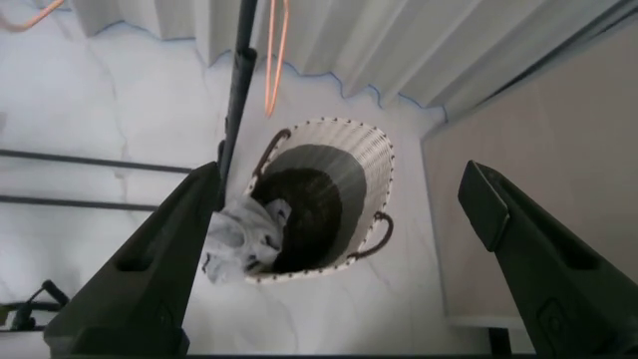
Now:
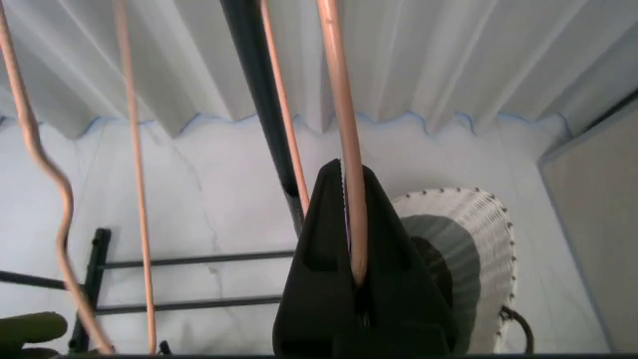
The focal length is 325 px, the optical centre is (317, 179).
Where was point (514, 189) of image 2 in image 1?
[400, 155]
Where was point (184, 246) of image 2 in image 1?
[89, 147]
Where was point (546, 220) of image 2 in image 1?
[418, 183]
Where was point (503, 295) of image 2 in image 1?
[378, 205]
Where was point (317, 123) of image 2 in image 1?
hidden
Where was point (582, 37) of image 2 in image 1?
[466, 40]
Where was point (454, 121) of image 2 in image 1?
[365, 91]
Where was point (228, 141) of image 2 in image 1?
[153, 55]
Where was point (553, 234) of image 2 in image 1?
[420, 194]
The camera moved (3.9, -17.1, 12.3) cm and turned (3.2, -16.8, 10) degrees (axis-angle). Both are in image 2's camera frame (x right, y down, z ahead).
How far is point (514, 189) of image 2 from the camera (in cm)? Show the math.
In image 1: (400, 155)
Lens distortion: small
With the camera's turn undone = (400, 155) rotated by (-3.2, 16.8, -10) degrees = (507, 146)
Shift in y = 146 − 189 = -43 px
Pixels from centre = 146 − 179 = -33 px
Depth = (focal length × move down − pixels from centre × move ahead) / shift = (325 × (-17.1) − (-33) × 12.3) / (-43) = (-5557.5 − (-405.9)) / (-43) = -5151.6 / (-43) = 119.8 cm
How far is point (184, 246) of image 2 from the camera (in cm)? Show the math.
In image 1: (89, 147)
Lens distortion: small
With the camera's turn undone = (89, 147) rotated by (-3.2, 16.8, -10) degrees = (209, 195)
Shift in y = 195 − 246 = -51 px
Pixels from centre = 195 − 179 = 16 px
Depth = (focal length × move down − pixels from centre × move ahead) / shift = (325 × (-17.1) − 16 × 12.3) / (-51) = (-5557.5 − 196.8) / (-51) = -5754.3 / (-51) = 112.8 cm
